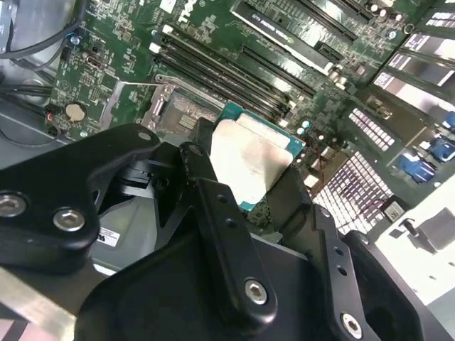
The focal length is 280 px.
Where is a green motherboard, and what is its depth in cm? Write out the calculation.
Location: (135, 47)
Endpoints: (58, 69), (378, 69)
Apparent size = 378 - 58 = 320 px
True size: about 33.1 cm
Depth = focal length * true size / apparent size = 280 * 33.1 / 320 = 29.0 cm
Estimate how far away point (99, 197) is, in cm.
8.7
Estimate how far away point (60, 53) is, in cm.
29.4
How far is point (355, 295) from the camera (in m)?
0.077
